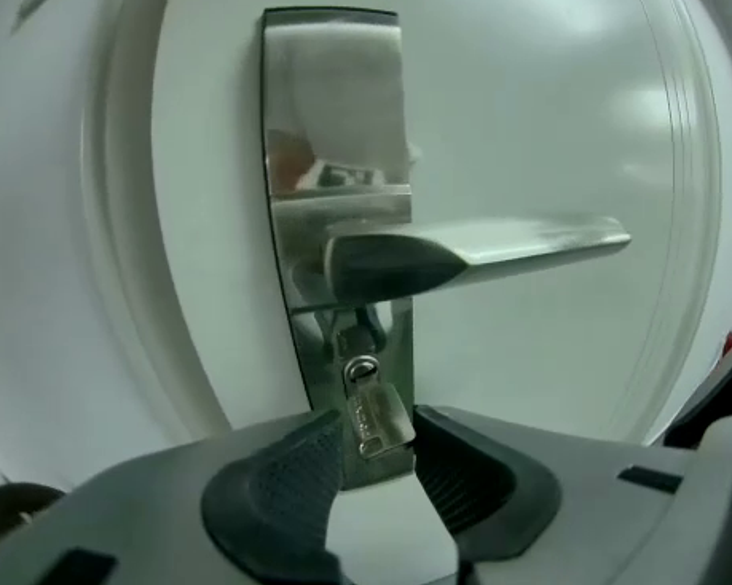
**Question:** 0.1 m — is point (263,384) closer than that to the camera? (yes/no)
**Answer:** No.

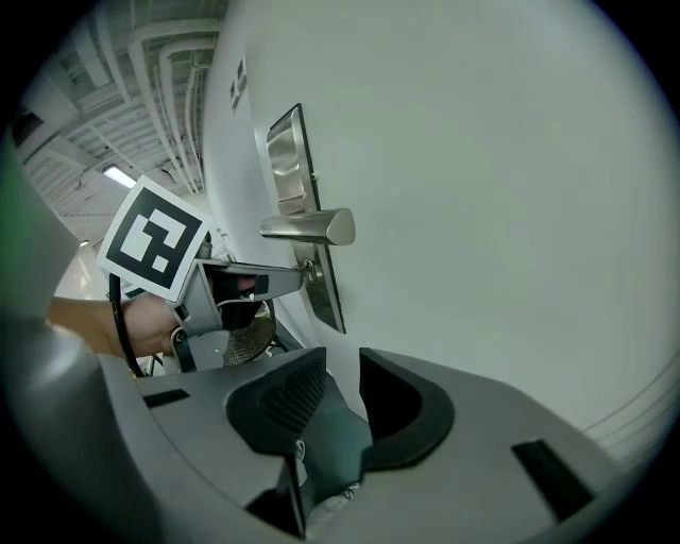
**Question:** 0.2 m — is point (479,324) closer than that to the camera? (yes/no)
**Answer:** Yes.

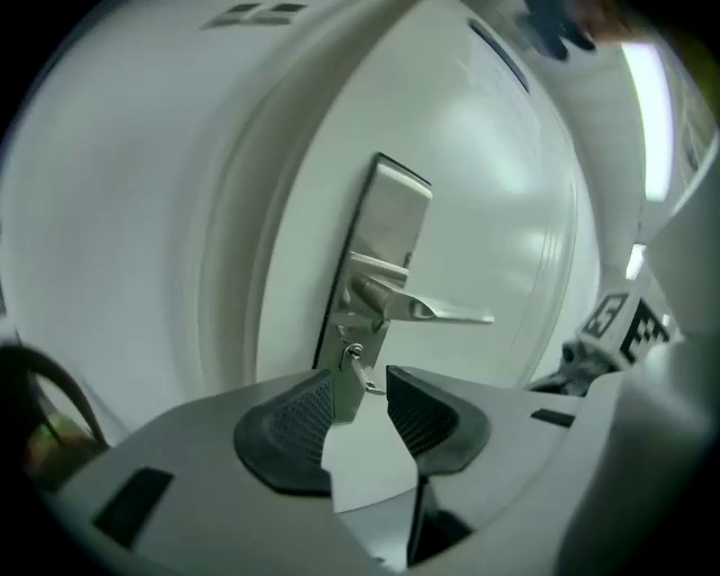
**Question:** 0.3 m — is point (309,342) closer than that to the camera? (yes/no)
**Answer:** Yes.

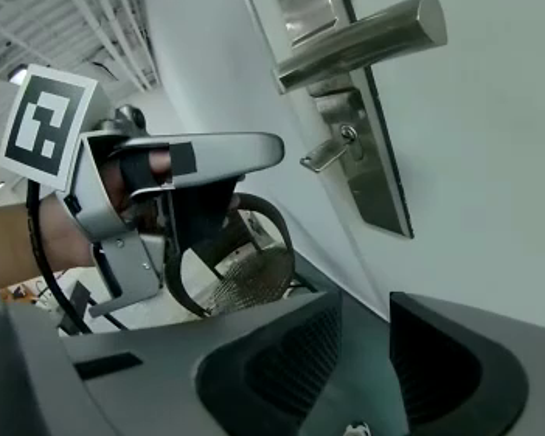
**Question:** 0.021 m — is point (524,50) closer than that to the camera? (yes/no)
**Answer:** No.

